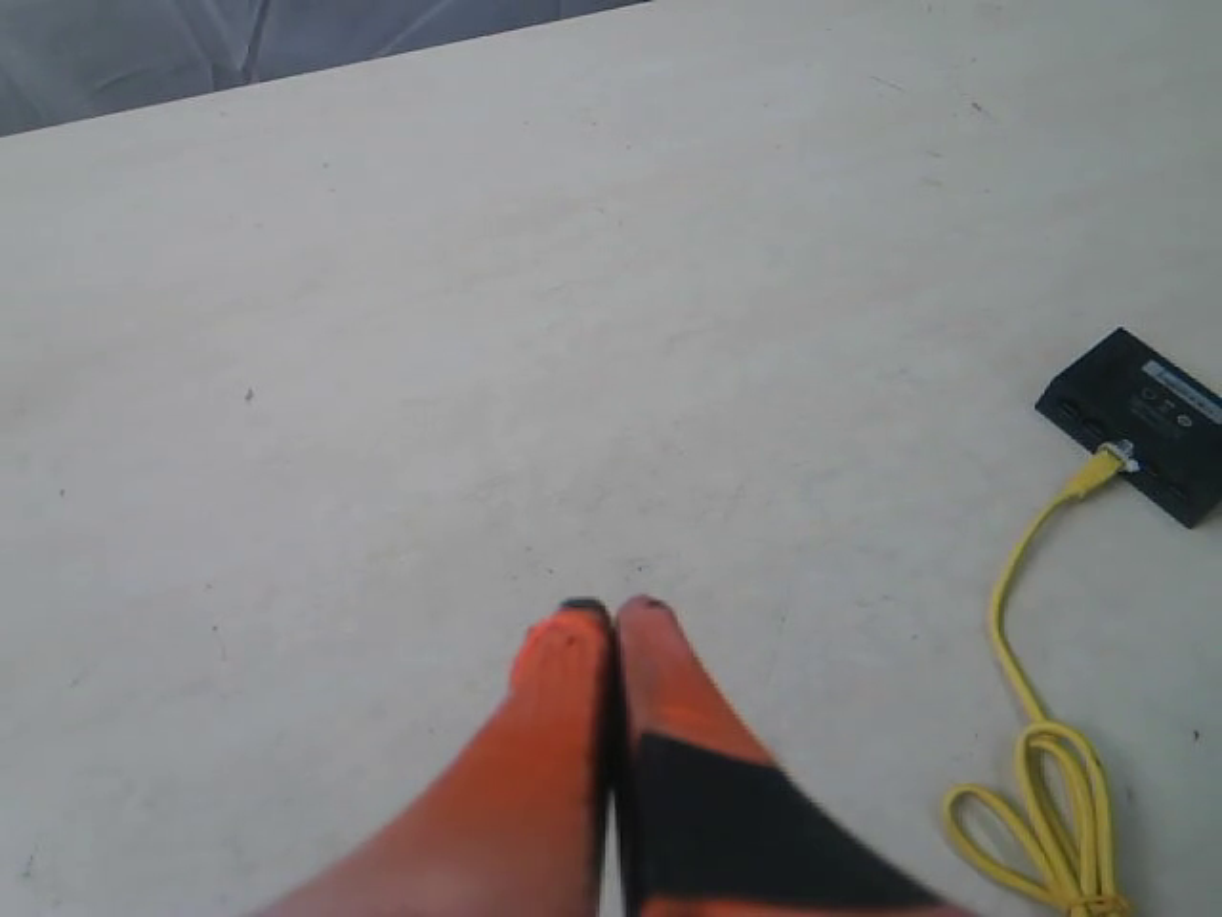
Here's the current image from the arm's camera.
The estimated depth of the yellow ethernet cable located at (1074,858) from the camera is 12.7 inches.
